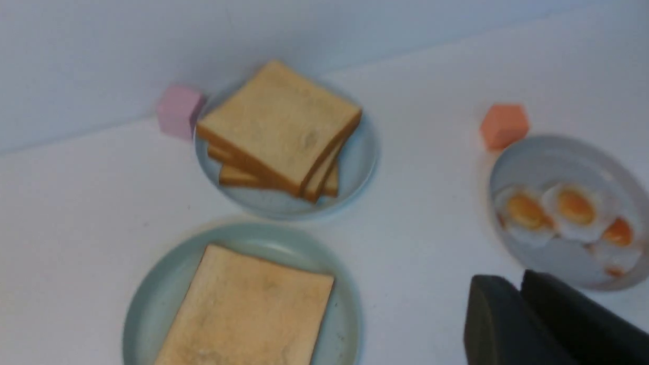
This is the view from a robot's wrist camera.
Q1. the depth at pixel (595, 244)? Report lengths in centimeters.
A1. Roughly 47.8 centimeters

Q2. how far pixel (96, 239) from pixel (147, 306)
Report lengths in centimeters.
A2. Roughly 8.4 centimeters

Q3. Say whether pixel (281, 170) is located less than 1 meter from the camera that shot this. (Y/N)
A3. Y

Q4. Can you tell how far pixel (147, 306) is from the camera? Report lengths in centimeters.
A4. Roughly 39.0 centimeters

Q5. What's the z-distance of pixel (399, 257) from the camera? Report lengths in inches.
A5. Roughly 18.3 inches

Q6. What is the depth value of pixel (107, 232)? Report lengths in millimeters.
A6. Roughly 429 millimeters

